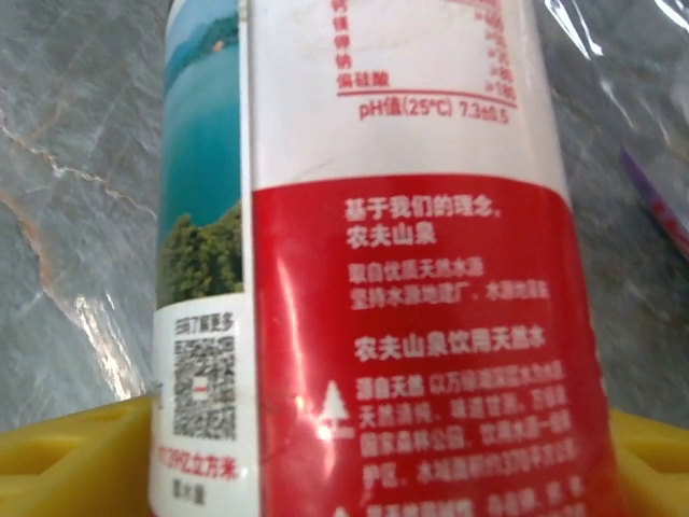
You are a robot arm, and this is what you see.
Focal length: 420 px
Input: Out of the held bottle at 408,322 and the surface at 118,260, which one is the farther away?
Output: The surface at 118,260 is the farther one.
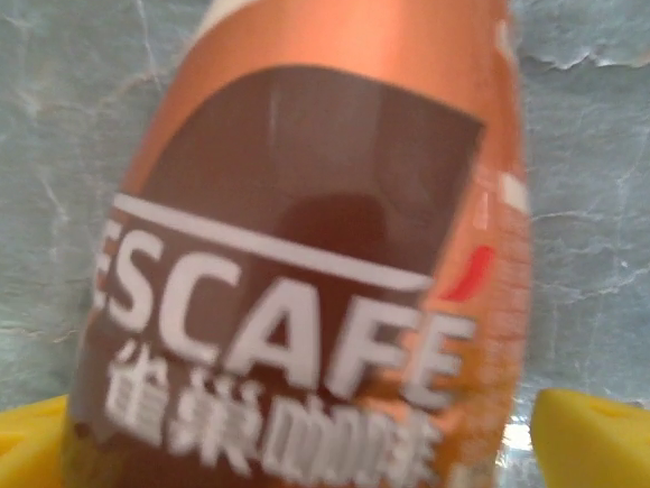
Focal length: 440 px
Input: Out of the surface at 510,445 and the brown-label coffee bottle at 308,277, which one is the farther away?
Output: The surface at 510,445 is the farther one.
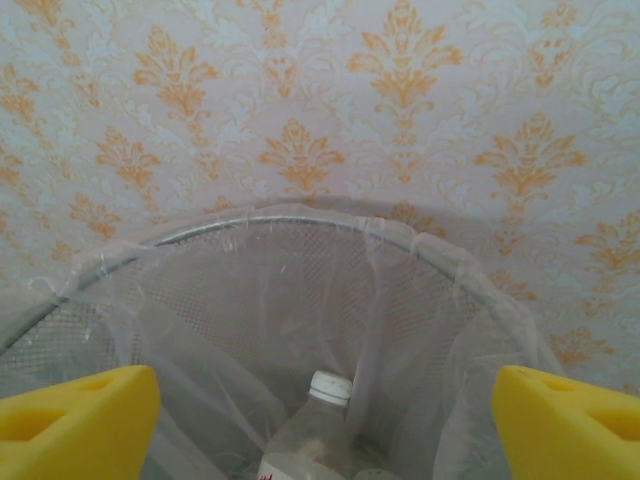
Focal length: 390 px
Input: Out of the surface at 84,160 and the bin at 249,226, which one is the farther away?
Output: The surface at 84,160 is the farther one.
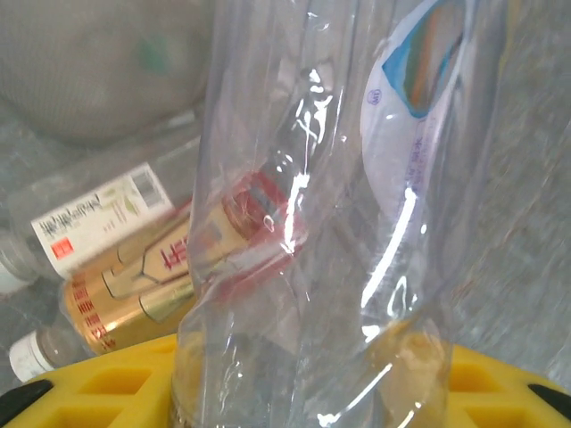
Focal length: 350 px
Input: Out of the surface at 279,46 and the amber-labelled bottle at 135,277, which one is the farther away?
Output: The amber-labelled bottle at 135,277 is the farther one.
